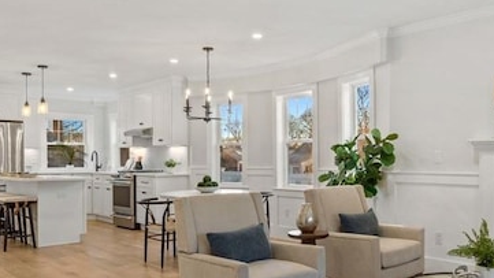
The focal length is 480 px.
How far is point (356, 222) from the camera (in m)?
3.992
